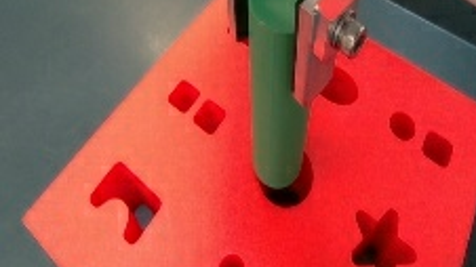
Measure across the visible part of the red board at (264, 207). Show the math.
Physical span ≈ 24.7 cm
Edges: (75, 159), (463, 258)
Span in pixels = √((463 − 75)² + (258 − 159)²) = 400 px
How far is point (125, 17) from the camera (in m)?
0.354
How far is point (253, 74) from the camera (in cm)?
15.2
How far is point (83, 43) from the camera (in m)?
0.338
